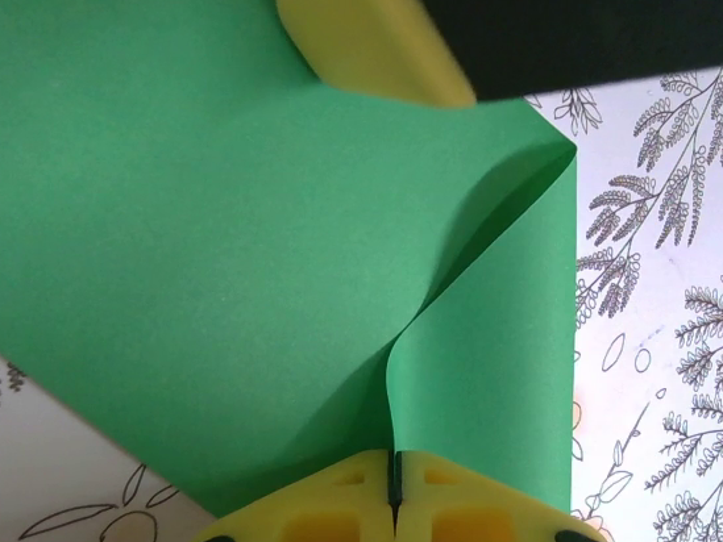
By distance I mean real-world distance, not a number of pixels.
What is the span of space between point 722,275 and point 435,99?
126 millimetres

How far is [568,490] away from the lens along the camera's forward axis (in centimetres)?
11.2

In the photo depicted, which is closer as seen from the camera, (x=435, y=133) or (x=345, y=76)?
(x=345, y=76)

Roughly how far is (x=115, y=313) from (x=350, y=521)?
1.81 inches

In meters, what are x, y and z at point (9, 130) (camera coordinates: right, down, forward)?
(-0.049, -0.019, 0.073)

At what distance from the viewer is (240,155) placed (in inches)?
3.39

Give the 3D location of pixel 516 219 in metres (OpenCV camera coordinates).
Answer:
(0.033, -0.011, 0.107)

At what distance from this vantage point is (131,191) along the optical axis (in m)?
0.079

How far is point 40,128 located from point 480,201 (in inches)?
3.01

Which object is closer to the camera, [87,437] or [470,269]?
[87,437]

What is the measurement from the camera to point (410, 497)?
7.1cm

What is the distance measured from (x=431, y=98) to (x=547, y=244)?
0.058 m

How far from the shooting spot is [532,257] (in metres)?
0.107

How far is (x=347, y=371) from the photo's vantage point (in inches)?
3.61

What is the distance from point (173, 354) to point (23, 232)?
27 mm

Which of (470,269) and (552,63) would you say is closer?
(552,63)

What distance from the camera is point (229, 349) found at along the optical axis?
0.084 metres

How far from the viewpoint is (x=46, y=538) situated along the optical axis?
7.3cm

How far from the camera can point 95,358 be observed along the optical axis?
0.251 ft

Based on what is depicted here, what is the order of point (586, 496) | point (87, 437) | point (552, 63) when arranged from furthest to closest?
point (586, 496), point (87, 437), point (552, 63)

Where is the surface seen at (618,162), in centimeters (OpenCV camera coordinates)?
(6.4, -2.7, 12.5)

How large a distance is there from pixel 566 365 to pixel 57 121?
10.4 cm

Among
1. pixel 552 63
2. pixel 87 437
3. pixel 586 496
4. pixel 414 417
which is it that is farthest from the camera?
pixel 586 496
